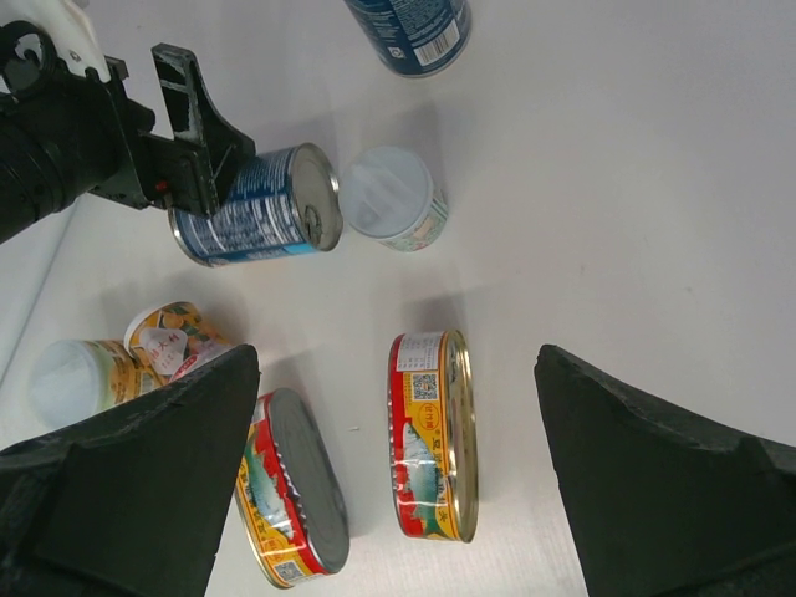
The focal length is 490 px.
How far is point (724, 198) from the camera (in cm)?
33.6
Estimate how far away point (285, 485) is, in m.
0.345
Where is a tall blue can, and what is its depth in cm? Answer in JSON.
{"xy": [418, 36], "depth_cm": 35.4}
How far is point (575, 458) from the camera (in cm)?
11.4
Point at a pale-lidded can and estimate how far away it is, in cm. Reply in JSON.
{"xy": [172, 338], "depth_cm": 39.6}
